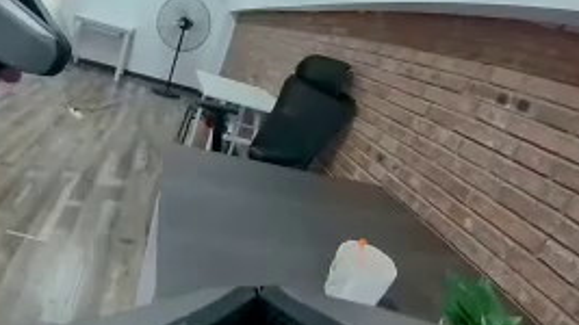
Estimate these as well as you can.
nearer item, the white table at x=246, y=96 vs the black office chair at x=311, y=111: The black office chair.
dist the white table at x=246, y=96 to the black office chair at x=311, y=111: 22.8 in.
